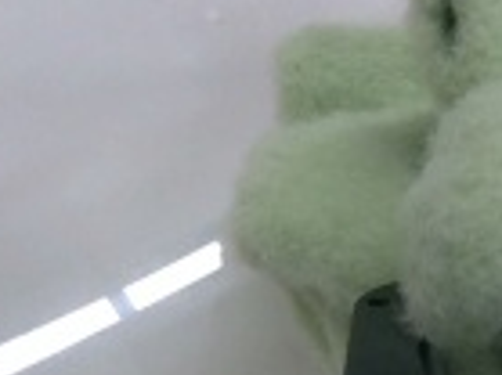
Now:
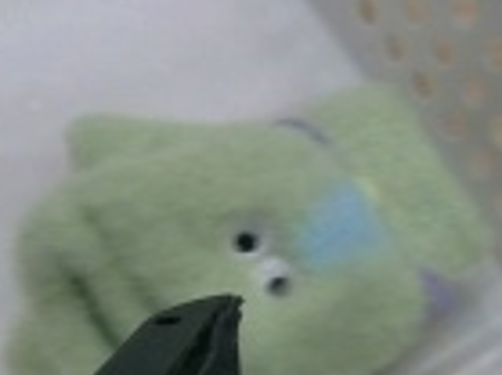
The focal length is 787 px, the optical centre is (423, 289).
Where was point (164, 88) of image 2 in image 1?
out of view
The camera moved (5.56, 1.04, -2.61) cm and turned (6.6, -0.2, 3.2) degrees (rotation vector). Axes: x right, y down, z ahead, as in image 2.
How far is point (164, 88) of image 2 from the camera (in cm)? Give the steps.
Same point in image 1: out of view, so can't triangulate
Estimated depth ≈ 23.3 cm
